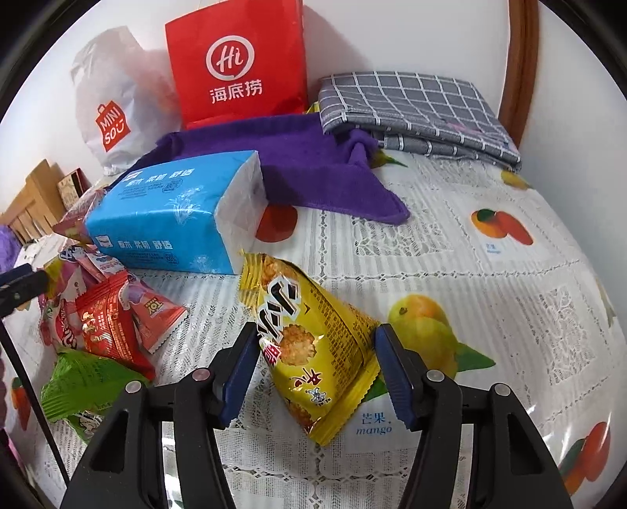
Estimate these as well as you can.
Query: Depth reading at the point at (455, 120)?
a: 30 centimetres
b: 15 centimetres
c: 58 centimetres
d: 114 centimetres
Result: a
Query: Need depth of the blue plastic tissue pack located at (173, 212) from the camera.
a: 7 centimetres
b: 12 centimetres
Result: b
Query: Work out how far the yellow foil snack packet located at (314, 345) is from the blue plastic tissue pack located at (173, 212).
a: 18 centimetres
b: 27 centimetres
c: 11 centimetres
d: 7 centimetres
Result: c
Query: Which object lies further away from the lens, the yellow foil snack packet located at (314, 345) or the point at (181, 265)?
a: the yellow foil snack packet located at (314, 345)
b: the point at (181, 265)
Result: b
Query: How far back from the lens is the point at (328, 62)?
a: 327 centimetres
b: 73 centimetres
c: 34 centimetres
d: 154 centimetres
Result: c
